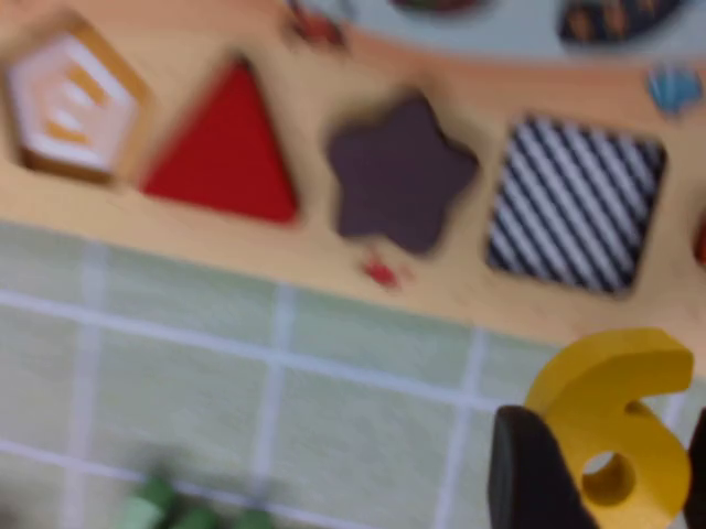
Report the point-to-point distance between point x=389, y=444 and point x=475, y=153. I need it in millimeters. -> Approximately 86 millimetres.
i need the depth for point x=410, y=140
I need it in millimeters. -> Approximately 169 millimetres.
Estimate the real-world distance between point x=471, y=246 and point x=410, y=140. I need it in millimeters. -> Approximately 34 millimetres.
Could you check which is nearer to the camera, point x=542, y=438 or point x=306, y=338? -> Point x=542, y=438.
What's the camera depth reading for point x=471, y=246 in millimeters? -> Approximately 180 millimetres.
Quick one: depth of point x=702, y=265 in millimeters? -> Approximately 175 millimetres.
